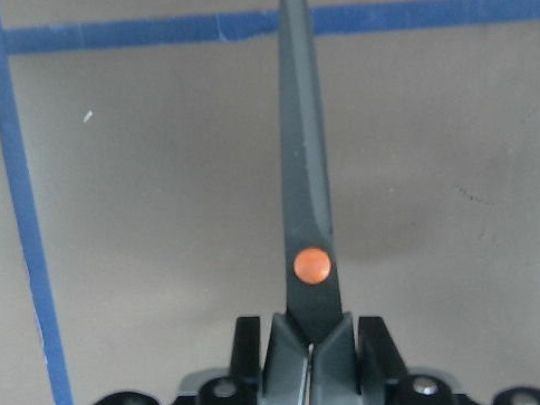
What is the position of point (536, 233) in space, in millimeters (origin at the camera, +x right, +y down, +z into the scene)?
(108, 13, 209)

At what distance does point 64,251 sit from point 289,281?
125 mm

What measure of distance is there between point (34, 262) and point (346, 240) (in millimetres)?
137

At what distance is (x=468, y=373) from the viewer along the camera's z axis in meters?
0.23

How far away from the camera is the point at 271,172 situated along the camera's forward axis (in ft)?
0.70

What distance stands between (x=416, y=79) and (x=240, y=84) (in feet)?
0.22

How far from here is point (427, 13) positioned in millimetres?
194

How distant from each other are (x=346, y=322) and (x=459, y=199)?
0.295 ft

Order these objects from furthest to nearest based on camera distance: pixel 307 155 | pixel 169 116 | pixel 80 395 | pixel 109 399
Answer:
1. pixel 80 395
2. pixel 169 116
3. pixel 307 155
4. pixel 109 399

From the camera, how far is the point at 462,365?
0.23 metres

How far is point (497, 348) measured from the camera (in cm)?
22.2

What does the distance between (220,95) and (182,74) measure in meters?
0.02

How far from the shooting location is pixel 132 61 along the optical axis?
20.7 centimetres

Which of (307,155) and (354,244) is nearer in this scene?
(307,155)

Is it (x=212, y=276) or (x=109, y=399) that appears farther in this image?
(x=212, y=276)

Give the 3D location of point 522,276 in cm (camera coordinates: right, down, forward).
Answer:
(10.5, 3.1, 21.4)

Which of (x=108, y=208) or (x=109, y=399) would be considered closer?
(x=109, y=399)

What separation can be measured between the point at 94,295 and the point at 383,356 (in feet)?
0.49

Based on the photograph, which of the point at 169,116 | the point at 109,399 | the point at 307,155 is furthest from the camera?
the point at 169,116

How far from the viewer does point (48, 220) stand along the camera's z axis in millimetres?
226

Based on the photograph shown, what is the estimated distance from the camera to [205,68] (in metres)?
0.20

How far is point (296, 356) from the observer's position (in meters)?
0.15

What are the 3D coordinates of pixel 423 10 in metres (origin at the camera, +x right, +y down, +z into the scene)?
(0.056, -0.071, 0.193)
